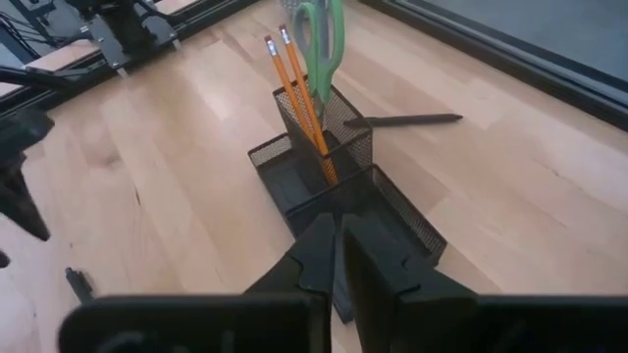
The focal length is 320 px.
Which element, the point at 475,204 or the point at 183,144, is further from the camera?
the point at 183,144

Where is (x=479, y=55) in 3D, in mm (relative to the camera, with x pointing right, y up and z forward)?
(241, 173, 452)

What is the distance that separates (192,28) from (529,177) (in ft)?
2.03

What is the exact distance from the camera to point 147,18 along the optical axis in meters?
0.60

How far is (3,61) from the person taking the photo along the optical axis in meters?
1.68

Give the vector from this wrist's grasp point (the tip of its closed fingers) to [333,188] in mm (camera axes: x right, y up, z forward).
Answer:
(10, 5, 211)

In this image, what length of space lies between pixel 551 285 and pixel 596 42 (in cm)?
220.5

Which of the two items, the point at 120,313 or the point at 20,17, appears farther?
the point at 20,17

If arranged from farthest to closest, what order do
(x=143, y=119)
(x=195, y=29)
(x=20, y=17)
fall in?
(x=20, y=17), (x=195, y=29), (x=143, y=119)

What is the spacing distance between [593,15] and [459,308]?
2.69 meters

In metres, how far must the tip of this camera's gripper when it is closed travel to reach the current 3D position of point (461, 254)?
0.25

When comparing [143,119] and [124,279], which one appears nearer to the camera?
[124,279]

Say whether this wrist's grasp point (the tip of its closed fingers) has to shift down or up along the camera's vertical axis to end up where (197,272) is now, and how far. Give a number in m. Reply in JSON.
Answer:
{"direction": "down", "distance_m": 0.087}

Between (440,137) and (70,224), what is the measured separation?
19.13 inches

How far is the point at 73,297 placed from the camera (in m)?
0.35

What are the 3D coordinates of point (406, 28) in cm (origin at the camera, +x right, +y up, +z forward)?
(15.7, 24.4, 52.3)

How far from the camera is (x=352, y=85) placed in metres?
0.47

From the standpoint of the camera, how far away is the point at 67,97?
1.851 feet

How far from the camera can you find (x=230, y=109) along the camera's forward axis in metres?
0.48

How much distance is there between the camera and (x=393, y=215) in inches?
13.32

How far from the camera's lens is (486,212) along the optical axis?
326mm

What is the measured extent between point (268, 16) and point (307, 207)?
0.46 m

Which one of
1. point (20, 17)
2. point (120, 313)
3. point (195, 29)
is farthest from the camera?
point (20, 17)

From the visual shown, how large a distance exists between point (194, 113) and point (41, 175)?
24.4cm

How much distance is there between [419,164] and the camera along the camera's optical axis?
37.2cm

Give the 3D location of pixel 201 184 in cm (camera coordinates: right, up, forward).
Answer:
(-14.3, -1.3, 40.7)

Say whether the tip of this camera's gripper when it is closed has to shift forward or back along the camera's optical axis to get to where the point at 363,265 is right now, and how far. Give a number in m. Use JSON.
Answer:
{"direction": "back", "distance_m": 0.030}
